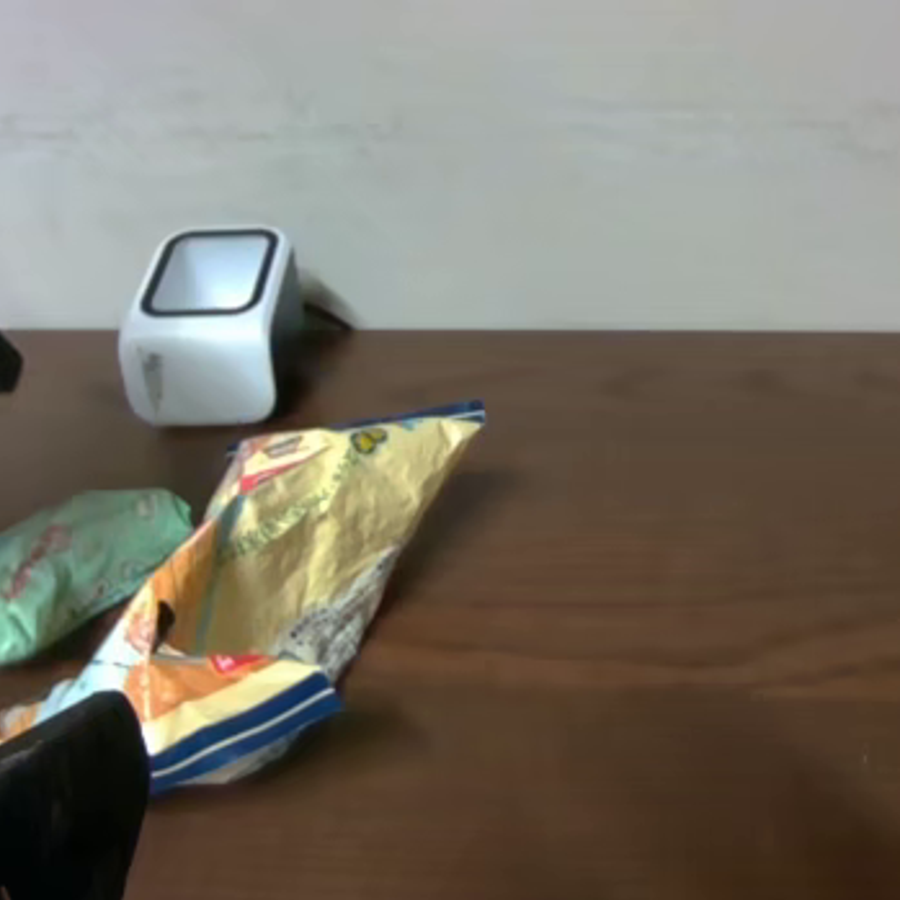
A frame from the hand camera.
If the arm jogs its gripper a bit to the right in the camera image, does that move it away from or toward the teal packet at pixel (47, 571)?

away from

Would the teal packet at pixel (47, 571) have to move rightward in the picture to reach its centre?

yes

